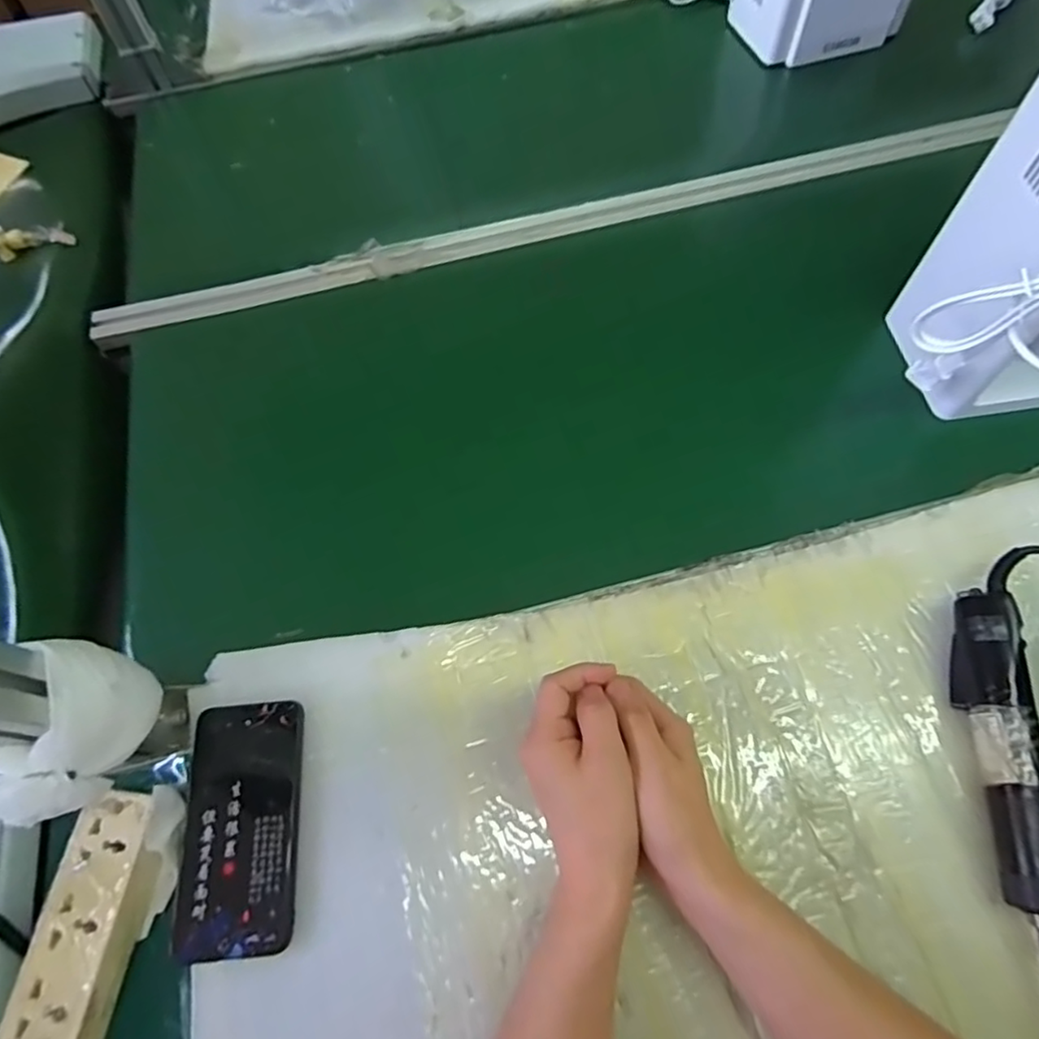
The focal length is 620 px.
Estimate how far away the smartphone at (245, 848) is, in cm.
42.2
